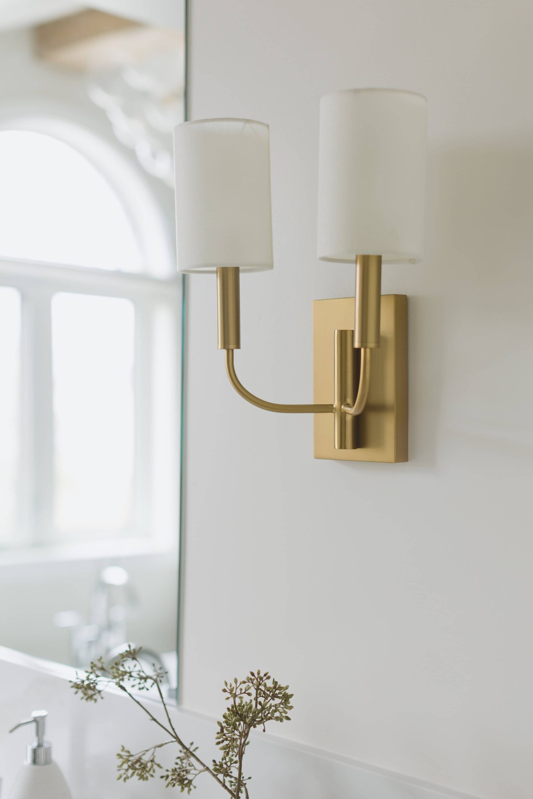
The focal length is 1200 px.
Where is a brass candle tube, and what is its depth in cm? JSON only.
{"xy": [367, 301], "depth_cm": 109.6}
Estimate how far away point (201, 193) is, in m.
1.152
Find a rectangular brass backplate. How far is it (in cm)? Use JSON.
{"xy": [383, 382], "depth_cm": 117.8}
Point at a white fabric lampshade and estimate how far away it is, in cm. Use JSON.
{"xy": [372, 175], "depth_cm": 106.1}
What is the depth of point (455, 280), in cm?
114.9
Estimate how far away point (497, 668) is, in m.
1.124
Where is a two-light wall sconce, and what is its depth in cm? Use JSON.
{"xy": [347, 236], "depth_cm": 107.4}
